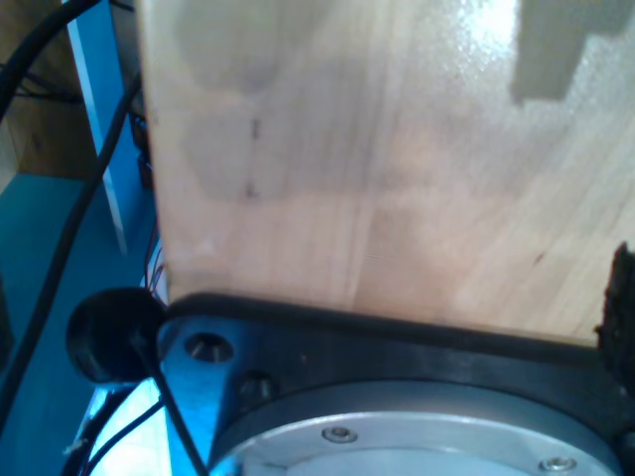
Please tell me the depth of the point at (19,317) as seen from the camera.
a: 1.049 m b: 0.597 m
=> a
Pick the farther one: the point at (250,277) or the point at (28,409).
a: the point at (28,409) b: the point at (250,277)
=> a
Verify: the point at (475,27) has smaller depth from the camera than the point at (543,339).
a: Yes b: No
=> a
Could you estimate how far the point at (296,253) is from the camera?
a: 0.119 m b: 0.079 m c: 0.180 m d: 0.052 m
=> a
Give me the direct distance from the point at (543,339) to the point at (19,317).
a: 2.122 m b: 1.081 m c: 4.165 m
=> b
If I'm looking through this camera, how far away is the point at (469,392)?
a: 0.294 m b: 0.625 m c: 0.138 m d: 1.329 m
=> c
